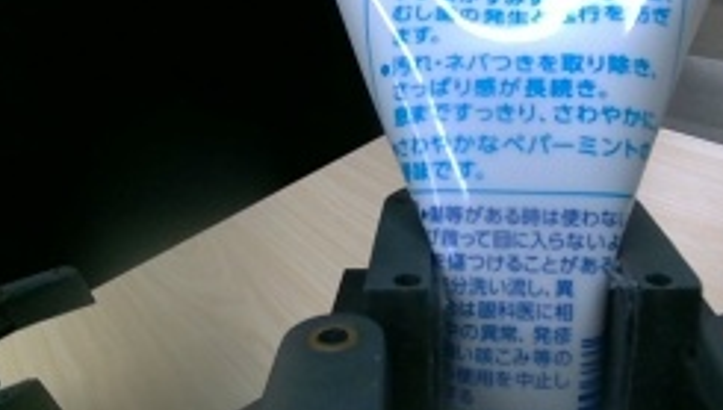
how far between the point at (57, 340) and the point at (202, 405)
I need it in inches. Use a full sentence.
The point at (57, 340) and the point at (202, 405) sit about 6.1 inches from each other.

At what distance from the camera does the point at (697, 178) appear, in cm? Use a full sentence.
The point at (697, 178) has a depth from the camera of 44.1 centimeters.

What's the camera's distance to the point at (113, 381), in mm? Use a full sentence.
The z-distance from the camera to the point at (113, 381) is 425 millimeters.

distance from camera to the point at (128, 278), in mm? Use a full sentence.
The point at (128, 278) is at a depth of 524 millimeters.

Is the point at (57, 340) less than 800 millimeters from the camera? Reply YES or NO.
YES

